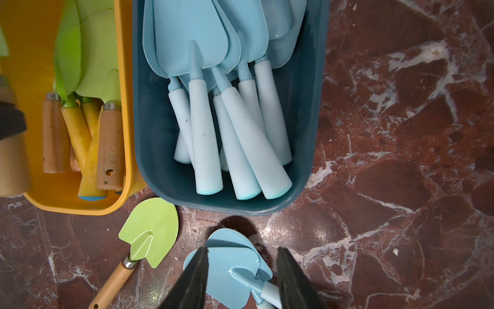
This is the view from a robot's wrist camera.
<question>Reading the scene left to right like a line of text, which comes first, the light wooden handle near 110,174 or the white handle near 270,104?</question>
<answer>the light wooden handle</answer>
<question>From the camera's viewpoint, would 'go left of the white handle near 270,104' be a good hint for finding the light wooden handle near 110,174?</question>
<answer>yes</answer>
